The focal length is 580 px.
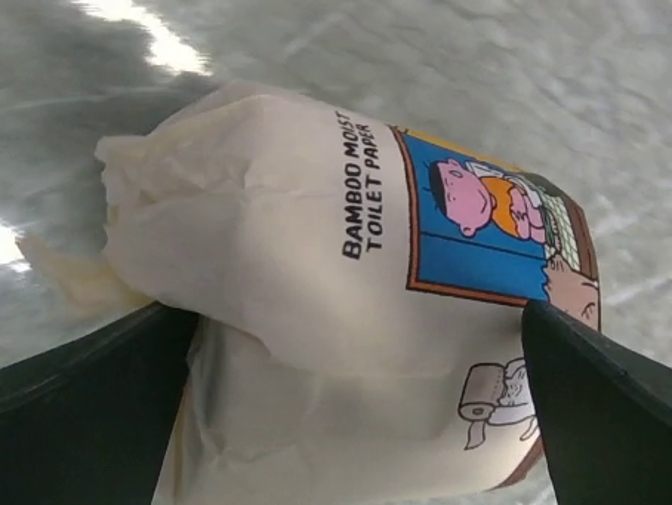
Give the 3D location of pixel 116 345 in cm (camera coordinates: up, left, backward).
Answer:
(-1.7, 4.1, -11.1)

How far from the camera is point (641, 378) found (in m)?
0.088

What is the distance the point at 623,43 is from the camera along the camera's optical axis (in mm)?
258

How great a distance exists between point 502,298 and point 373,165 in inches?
1.87

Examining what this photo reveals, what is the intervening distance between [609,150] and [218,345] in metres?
0.225

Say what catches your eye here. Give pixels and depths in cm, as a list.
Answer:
- wrapped roll (295, 239): 12.7 cm

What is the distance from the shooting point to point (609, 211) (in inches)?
11.19

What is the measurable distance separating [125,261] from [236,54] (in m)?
0.096

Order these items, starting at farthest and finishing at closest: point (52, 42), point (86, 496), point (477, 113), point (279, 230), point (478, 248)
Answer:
1. point (477, 113)
2. point (52, 42)
3. point (478, 248)
4. point (279, 230)
5. point (86, 496)

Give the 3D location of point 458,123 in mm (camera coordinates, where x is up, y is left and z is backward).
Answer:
(54, -52, -240)

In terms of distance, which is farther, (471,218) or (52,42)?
(52,42)

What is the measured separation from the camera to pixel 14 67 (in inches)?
7.16

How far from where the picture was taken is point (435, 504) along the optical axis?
302 mm

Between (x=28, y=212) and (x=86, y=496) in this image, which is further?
(x=28, y=212)

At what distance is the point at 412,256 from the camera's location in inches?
5.43

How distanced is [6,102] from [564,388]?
179 millimetres

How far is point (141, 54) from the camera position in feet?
0.631

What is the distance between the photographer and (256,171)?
5.11 inches
